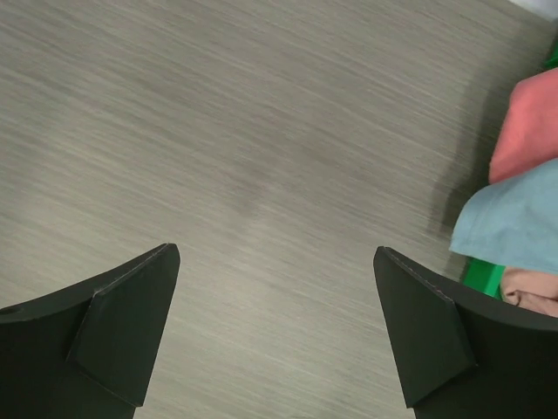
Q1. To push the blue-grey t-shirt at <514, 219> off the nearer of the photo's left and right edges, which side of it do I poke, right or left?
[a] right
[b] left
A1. b

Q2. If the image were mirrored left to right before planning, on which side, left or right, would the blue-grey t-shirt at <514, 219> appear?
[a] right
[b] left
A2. b

